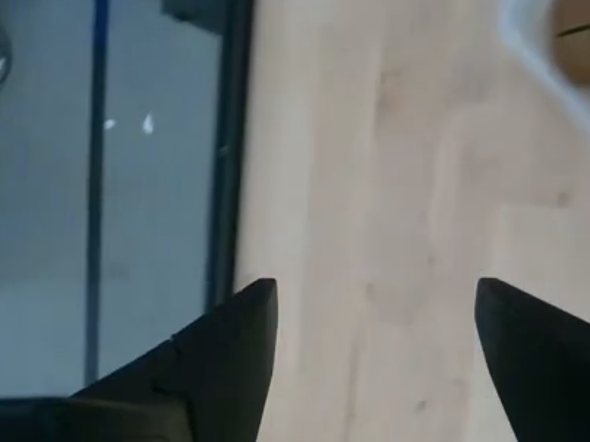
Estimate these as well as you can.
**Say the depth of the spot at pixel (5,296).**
Approximately 77.5 inches.

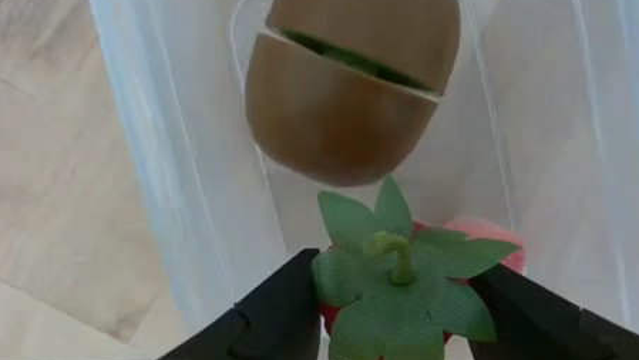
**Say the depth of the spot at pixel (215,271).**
Approximately 6.1 inches.

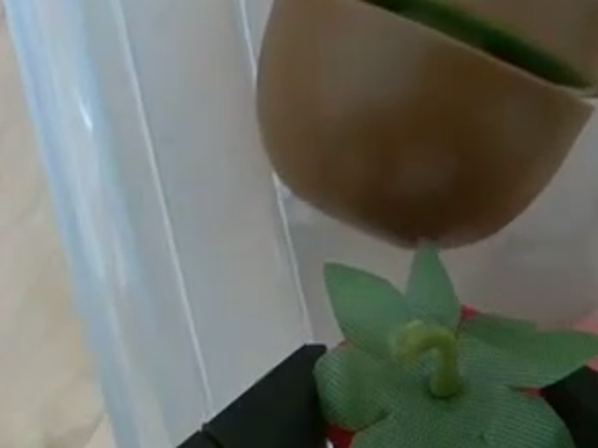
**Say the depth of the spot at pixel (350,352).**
Approximately 3.5 inches.

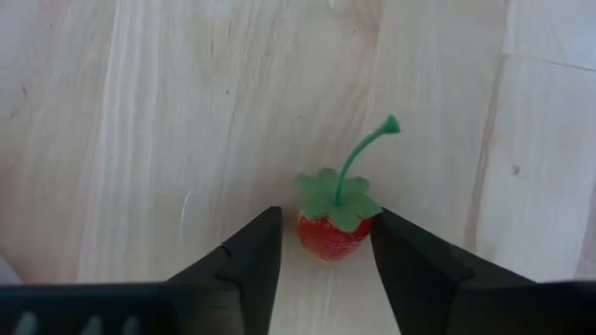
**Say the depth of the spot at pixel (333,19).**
Approximately 4.2 inches.

